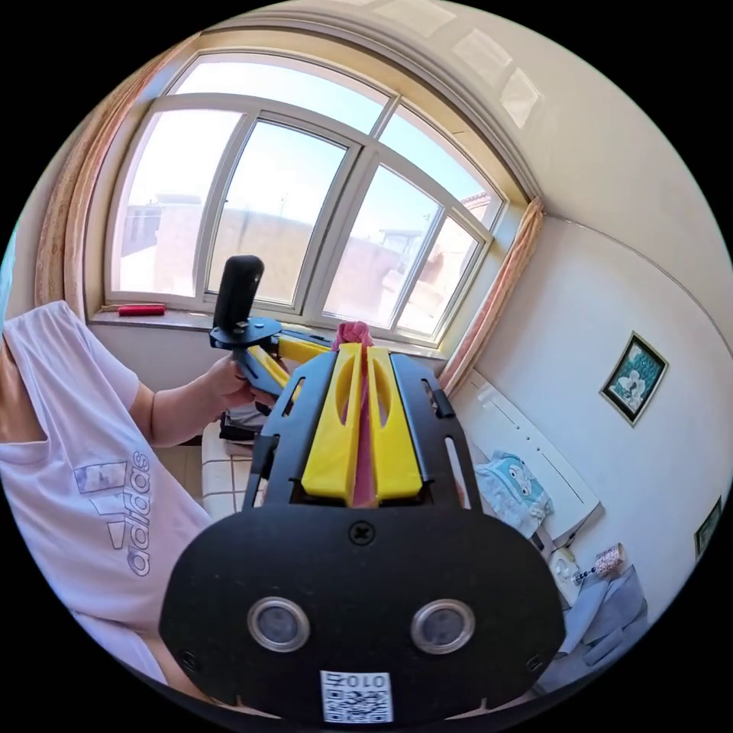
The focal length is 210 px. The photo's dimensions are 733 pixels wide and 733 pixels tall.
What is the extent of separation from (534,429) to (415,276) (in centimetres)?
191.3

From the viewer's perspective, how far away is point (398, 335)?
2068 millimetres

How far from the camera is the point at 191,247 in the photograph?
0.98 meters

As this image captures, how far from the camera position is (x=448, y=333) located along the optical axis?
7.680ft

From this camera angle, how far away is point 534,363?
1.75 metres

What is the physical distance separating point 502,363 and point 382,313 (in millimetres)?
1415

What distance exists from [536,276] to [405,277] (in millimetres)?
1428

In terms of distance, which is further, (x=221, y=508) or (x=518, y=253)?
(x=518, y=253)

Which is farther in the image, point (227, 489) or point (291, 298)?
point (291, 298)

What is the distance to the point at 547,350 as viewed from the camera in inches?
64.27

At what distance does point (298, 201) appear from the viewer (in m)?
1.13

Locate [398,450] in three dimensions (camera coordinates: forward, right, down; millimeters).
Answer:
(70, 12, 27)

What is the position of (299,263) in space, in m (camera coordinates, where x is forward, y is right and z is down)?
(1.387, -0.476, -0.786)

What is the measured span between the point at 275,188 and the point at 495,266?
2.13m

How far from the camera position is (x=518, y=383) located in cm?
188.2

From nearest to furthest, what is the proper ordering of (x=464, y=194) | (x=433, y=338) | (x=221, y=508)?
1. (x=221, y=508)
2. (x=464, y=194)
3. (x=433, y=338)

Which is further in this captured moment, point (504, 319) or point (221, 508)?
point (504, 319)

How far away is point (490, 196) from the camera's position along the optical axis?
1574 mm

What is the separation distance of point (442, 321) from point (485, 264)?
814 millimetres

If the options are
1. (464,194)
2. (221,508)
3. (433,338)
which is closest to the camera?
(221,508)

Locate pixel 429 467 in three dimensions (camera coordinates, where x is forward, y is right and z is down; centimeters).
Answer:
(6.4, 2.1, 3.2)

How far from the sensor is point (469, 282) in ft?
6.78

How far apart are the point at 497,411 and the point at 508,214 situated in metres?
2.20
